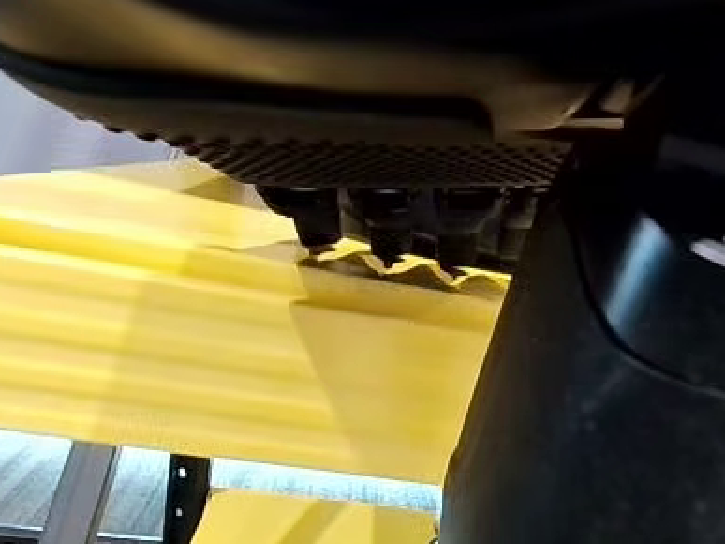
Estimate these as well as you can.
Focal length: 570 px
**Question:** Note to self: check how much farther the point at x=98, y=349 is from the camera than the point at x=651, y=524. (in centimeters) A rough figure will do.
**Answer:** 8 centimeters

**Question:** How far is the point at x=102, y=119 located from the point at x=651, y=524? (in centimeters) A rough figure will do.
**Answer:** 8 centimeters

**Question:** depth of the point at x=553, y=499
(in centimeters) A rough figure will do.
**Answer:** 8 centimeters

